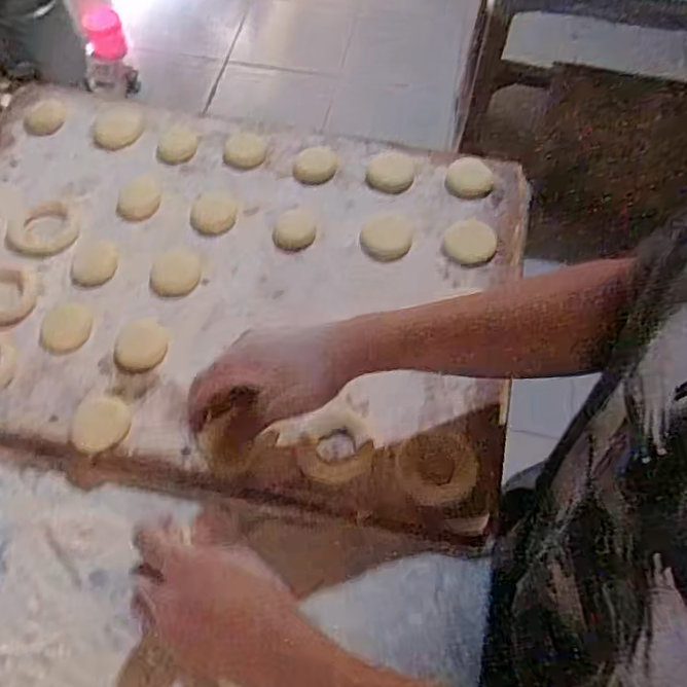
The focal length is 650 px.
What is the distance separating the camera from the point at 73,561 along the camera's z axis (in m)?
0.533

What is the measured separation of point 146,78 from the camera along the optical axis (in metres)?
2.245

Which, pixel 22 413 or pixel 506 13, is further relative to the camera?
pixel 506 13

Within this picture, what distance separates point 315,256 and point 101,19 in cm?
210.6

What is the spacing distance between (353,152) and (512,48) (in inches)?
37.95

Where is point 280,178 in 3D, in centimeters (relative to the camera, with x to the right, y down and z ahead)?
(-7.0, -18.2, 71.4)

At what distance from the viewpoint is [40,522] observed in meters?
0.548

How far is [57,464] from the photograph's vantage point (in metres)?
0.567

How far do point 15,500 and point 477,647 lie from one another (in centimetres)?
40.0

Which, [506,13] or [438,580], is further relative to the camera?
[506,13]

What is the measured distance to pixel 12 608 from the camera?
51.5 centimetres

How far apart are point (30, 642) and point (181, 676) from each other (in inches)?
4.79

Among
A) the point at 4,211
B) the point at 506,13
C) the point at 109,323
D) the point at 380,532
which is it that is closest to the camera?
the point at 380,532

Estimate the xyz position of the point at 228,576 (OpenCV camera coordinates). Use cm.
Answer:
(-7.5, 15.2, 42.3)

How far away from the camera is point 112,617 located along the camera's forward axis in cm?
51.1

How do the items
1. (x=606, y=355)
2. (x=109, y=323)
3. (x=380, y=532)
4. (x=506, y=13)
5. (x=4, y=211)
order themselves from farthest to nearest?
1. (x=506, y=13)
2. (x=4, y=211)
3. (x=109, y=323)
4. (x=380, y=532)
5. (x=606, y=355)

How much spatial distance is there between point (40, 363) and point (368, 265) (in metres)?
0.324

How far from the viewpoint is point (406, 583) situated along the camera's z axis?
529mm

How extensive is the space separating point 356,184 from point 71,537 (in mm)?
451

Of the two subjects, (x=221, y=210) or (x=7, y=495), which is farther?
(x=221, y=210)

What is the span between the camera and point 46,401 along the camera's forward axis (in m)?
0.580

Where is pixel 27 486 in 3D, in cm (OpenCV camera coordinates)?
(-27.4, 12.4, 56.1)

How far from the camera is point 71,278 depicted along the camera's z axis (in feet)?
2.118
